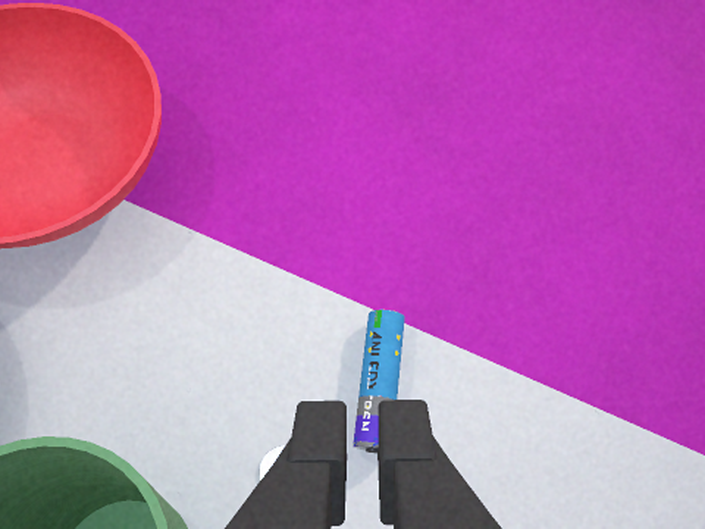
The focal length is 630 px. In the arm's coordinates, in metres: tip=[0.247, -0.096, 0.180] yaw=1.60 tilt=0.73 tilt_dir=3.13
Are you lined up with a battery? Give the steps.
Battery: at (378, 373)
Spot straight below the gripper: (345, 493)
Offset right in the picture ≈ 0.015 m
Offset up in the picture ≈ 0.052 m
Picture right, in the arm's axes = (cos(yaw), sin(yaw)) = (cos(1.60), sin(1.60)) = (-0.029, 1.000)
Picture up, in the arm's axes = (-sin(yaw), cos(yaw)) = (-1.000, -0.029)
Move = offset right × picture right + offset up × picture up = 0.015 × (-0.029, 1.000) + 0.052 × (-1.000, -0.029) = (-0.052, 0.013) m
Target = tip + move = (0.247, -0.096) + (-0.052, 0.013) = (0.195, -0.083) m
Length of the move = √((-0.052)² + 0.013²) = 0.054 m
Lined up (within 0.02 m)? 0.054 ≥ 0.02, so no
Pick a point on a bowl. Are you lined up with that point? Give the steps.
Bowl: at (31, 124)
Spot straight below the gripper: (345, 493)
Offset right in the picture ≈ -0.174 m
Offset up in the picture ≈ 0.193 m
Picture right, in the arm's axes = (cos(yaw), sin(yaw)) = (cos(1.60), sin(1.60)) = (-0.029, 1.000)
Picture up, in the arm's axes = (-sin(yaw), cos(yaw)) = (-1.000, -0.029)
Move = offset right × picture right + offset up × picture up = -0.174 × (-0.029, 1.000) + 0.193 × (-1.000, -0.029) = (-0.188, -0.180) m
Target = tip + move = (0.247, -0.096) + (-0.188, -0.180) = (0.059, -0.276) m
Length of the move = √((-0.188)² + (-0.180)²) = 0.260 m
Lined up (within 0.02 m)? 0.260 ≥ 0.02, so no
